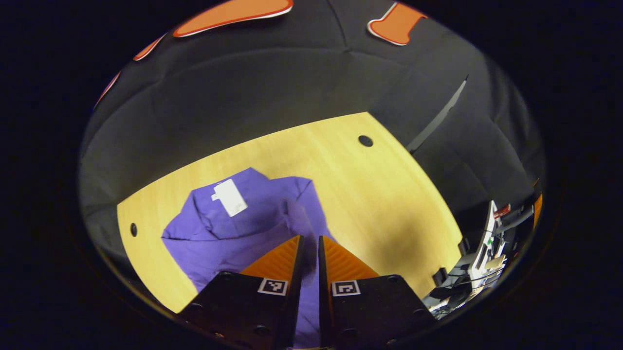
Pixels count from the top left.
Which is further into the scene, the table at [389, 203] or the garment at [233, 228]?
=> The table
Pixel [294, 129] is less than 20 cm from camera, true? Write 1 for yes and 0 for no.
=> 0
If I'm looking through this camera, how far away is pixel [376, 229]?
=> About 34.2 cm
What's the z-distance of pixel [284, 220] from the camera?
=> About 32.4 cm
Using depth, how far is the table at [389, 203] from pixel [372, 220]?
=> About 8.2 cm
